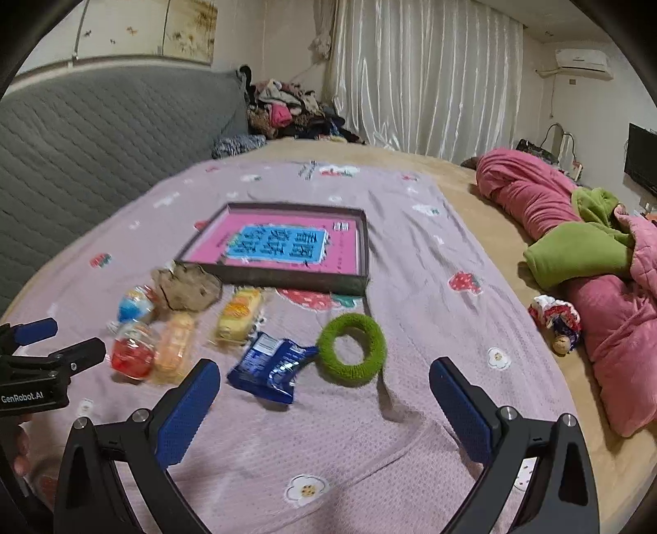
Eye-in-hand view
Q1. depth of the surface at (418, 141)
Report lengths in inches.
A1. About 86.7 inches.

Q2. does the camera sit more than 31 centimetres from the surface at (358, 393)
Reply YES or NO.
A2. NO.

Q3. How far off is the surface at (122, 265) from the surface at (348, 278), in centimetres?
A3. About 42.3 centimetres.

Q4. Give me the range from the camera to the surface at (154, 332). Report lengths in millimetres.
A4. About 260 millimetres.

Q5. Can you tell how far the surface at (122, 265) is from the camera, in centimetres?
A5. About 36.5 centimetres.

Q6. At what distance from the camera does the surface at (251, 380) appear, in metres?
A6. About 0.215 metres.

